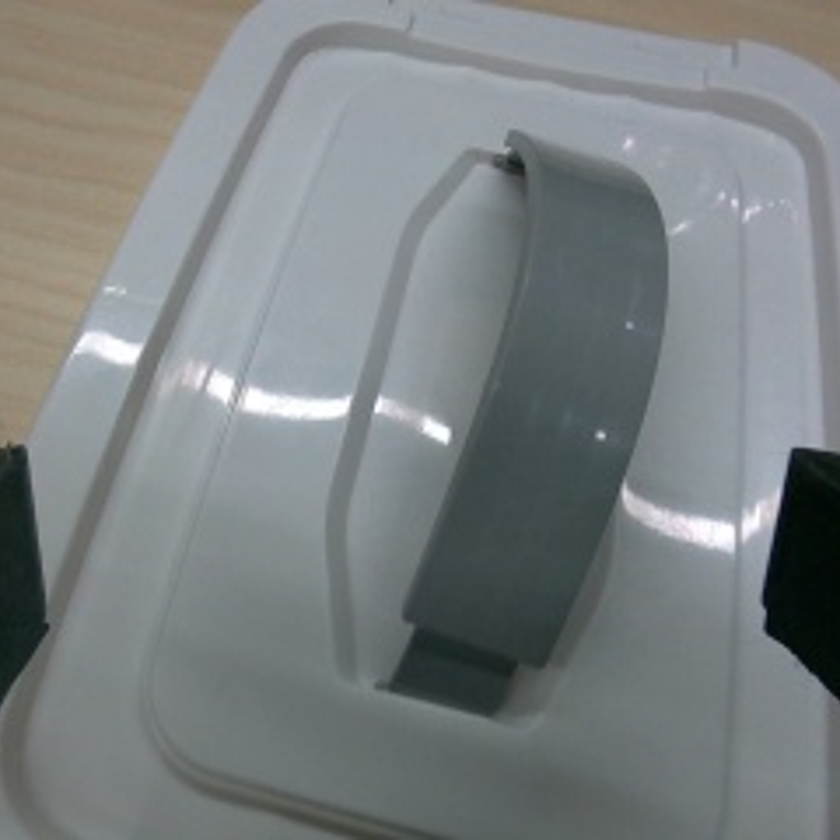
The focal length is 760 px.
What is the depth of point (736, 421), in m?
0.155
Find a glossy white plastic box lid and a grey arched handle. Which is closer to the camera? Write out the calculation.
Glossy white plastic box lid: at (267, 393), depth ≈ 16.0 cm
Grey arched handle: at (551, 446), depth ≈ 11.4 cm
Comparison: 11.4 < 16.0
Answer: grey arched handle
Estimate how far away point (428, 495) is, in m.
0.151
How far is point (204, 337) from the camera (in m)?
0.169
